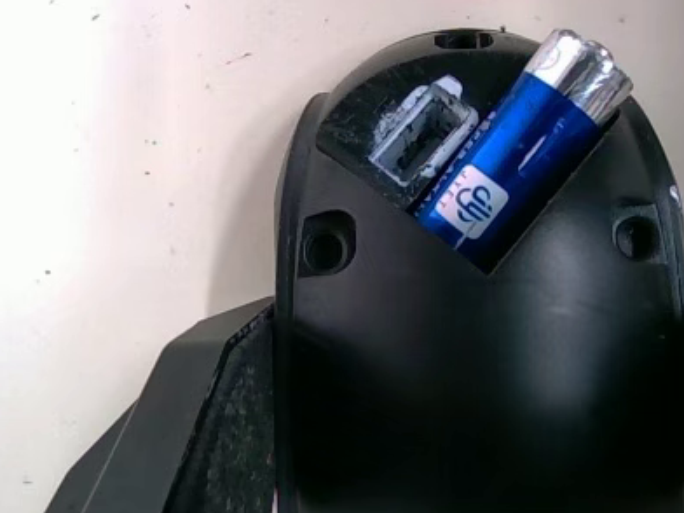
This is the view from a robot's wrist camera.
Query: Depth reading at the spot at (585, 398)? Tell me briefly.
Result: Depth: 3.1 in.
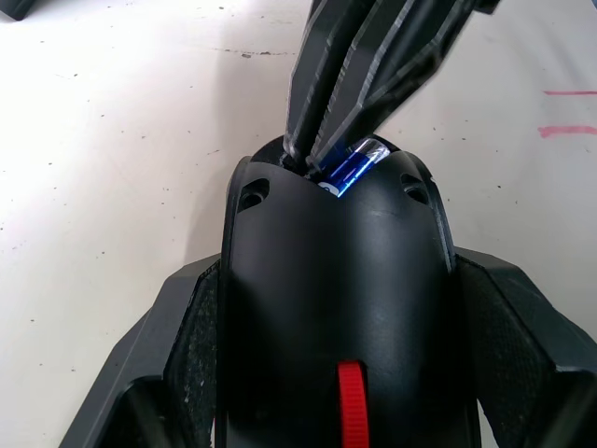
Query: Depth reading at the spot at (476, 189)? Tell me briefly.
Result: Depth: 4.9 in.
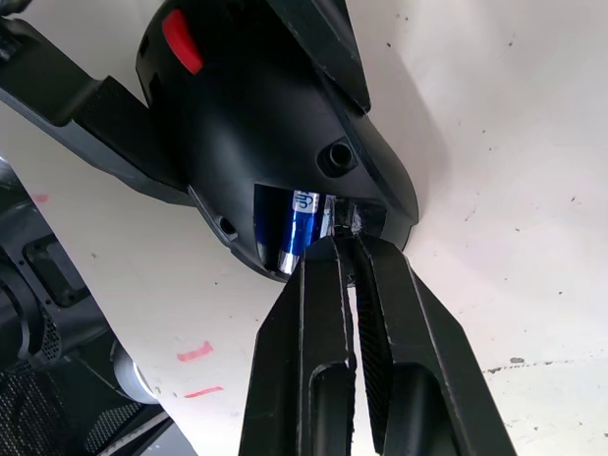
Query: Depth reading at the spot at (280, 174)? Tell me briefly.
Result: Depth: 4.0 in.
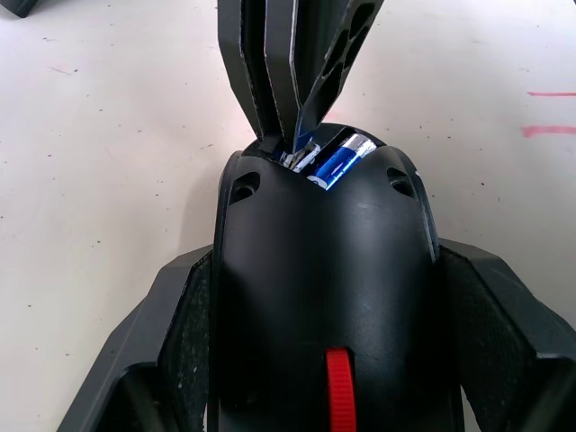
Query: Depth reading at the battery at (338, 161)? Tell me briefly.
Result: Depth: 3.9 in.
